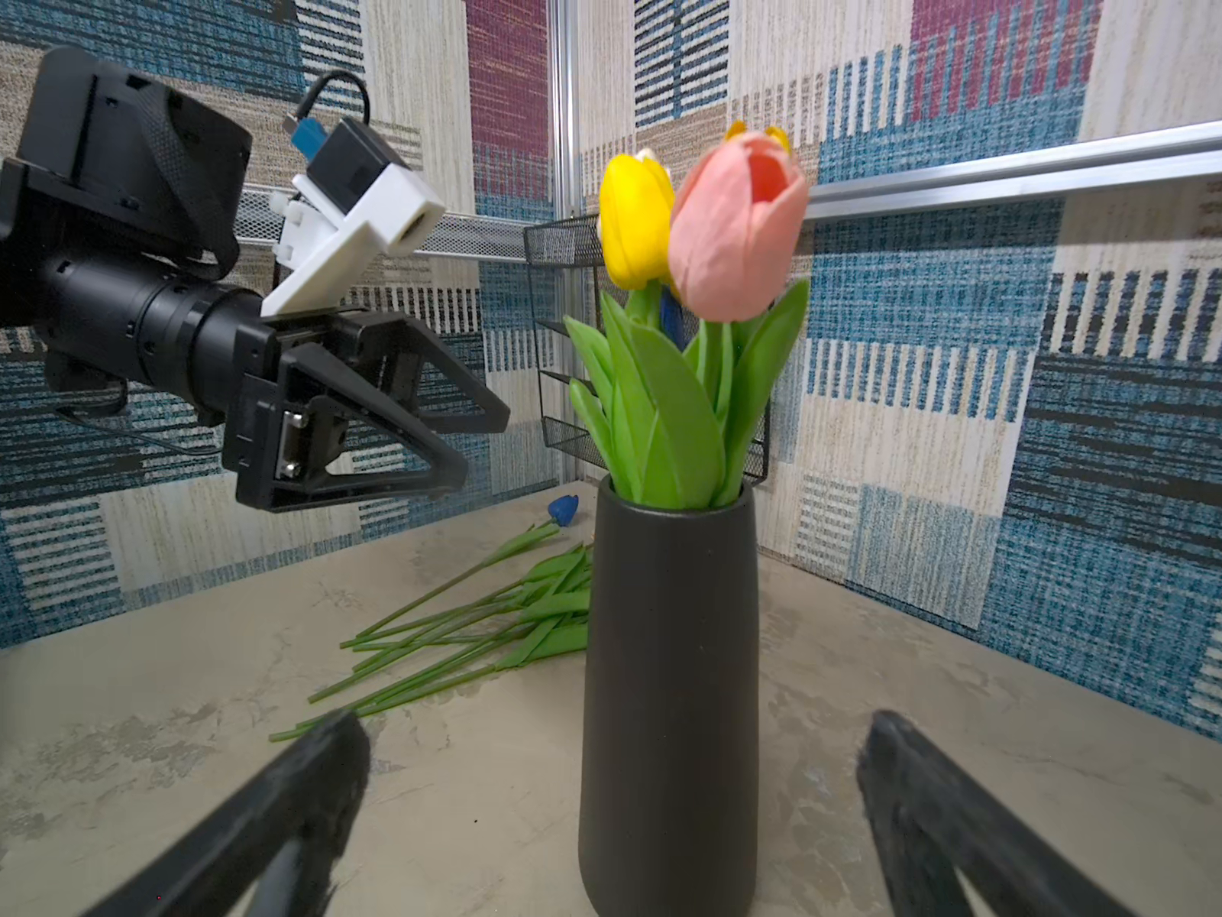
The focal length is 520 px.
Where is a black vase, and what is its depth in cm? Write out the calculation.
Location: (669, 769)
Edges: (585, 697), (758, 700)
Apparent size = √((758 - 585)² + (700 - 697)²) = 173 px
Actual size ≈ 8.0 cm
Distance = focal length · actual size / apparent size = 520 · 8.0 / 173 = 24.0 cm
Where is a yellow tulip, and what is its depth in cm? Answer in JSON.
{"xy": [638, 196], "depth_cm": 18.4}
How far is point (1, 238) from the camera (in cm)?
21.5
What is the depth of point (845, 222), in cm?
54.4
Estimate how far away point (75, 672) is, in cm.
44.4
